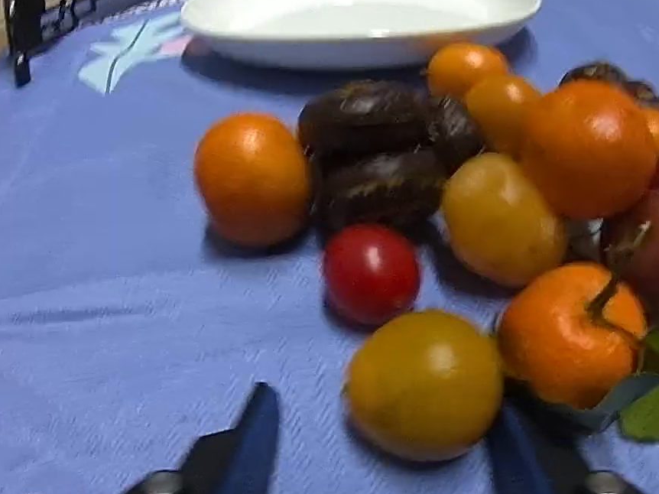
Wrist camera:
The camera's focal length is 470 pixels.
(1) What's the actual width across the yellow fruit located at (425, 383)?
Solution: Approximately 3.5 cm.
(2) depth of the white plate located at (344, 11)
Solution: 32.5 cm from the camera.
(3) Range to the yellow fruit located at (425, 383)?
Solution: The depth is 9.8 cm.
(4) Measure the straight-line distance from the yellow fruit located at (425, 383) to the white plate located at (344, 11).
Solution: My estimate is 32.6 cm.
